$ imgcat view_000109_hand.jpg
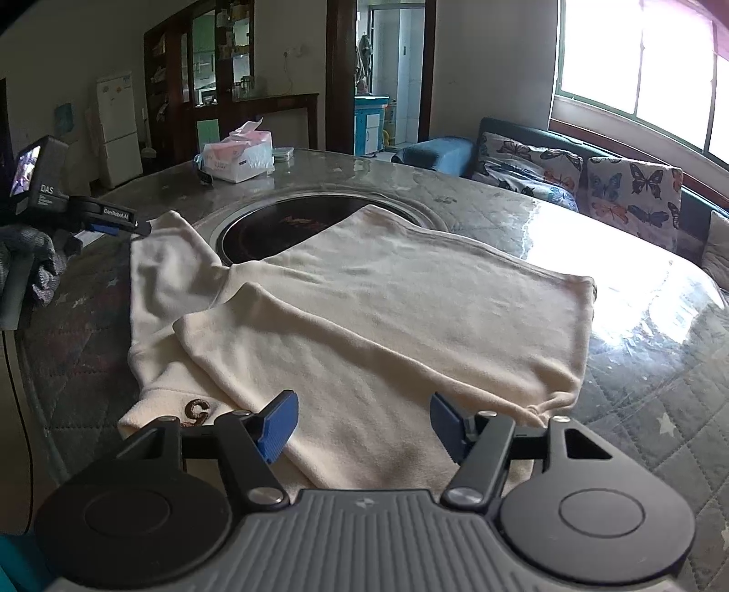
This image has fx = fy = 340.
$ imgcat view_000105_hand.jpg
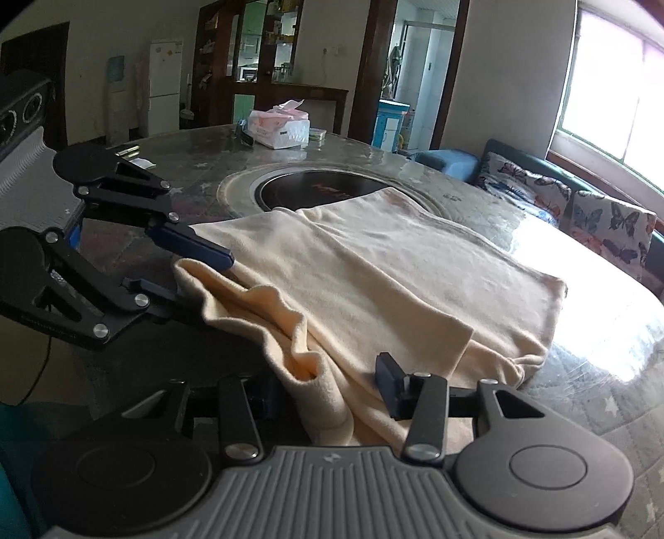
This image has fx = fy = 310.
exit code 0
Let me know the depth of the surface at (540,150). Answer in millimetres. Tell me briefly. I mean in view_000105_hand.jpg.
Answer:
1547 millimetres or so.
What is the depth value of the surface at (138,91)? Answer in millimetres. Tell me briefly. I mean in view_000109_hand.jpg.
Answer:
It's 2943 millimetres away.
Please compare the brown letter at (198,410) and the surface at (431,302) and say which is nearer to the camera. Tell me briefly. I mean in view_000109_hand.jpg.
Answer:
Pretty sure it's the brown letter at (198,410).
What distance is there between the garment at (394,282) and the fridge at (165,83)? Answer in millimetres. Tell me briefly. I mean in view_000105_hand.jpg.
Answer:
approx 4385 millimetres
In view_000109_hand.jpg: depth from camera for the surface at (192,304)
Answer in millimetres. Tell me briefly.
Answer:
Maybe 243 millimetres.
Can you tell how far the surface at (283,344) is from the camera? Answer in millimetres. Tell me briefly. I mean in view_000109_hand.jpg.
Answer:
Looks like 212 millimetres.
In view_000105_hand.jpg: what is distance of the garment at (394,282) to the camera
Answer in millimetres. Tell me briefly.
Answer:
Its depth is about 213 millimetres.
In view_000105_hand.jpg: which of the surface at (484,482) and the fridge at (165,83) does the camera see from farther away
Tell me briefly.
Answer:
The fridge at (165,83), I'd say.
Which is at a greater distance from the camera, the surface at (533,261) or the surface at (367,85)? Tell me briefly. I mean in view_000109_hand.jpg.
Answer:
It's the surface at (367,85).
